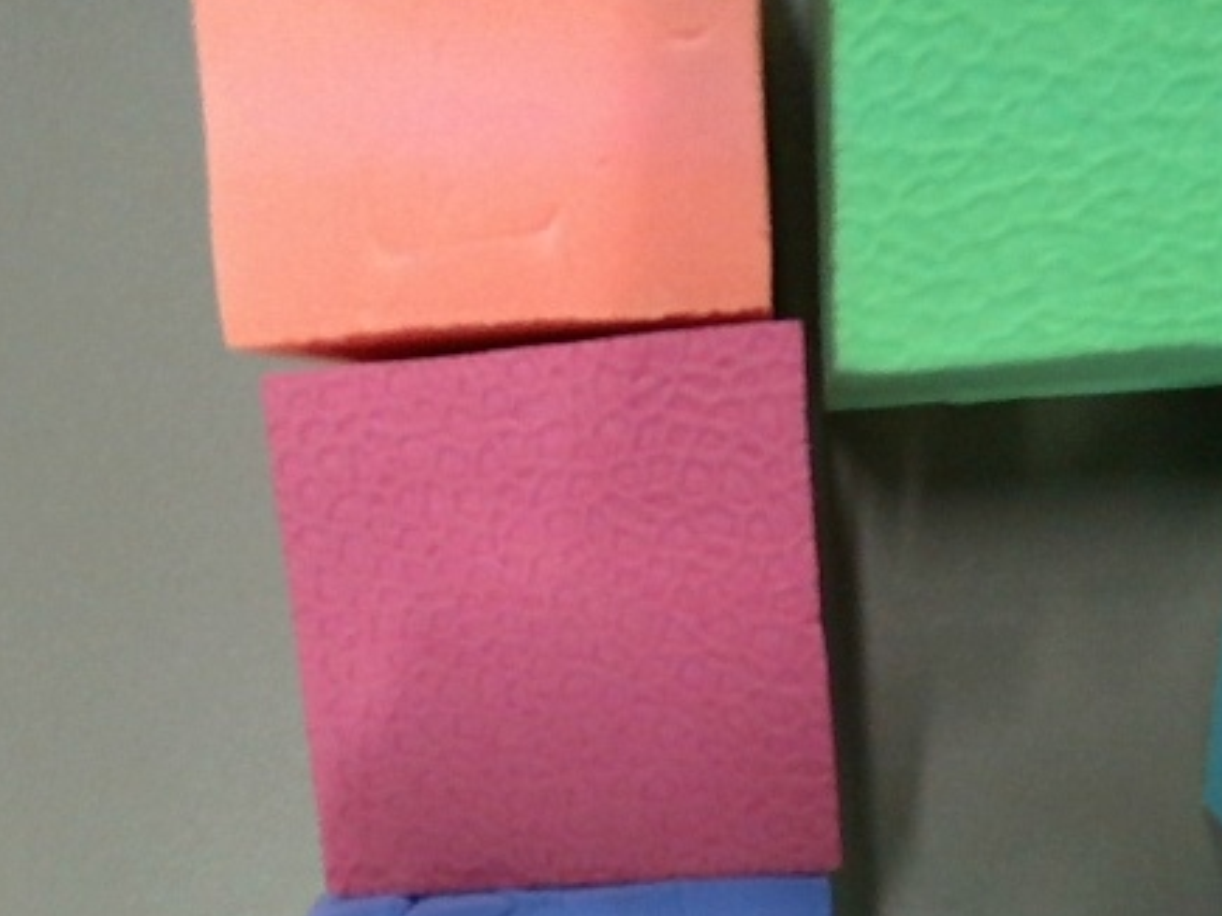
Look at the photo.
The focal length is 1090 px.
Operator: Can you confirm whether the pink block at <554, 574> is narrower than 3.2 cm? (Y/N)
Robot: N
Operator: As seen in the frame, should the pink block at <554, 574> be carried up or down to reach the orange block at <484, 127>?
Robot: Up
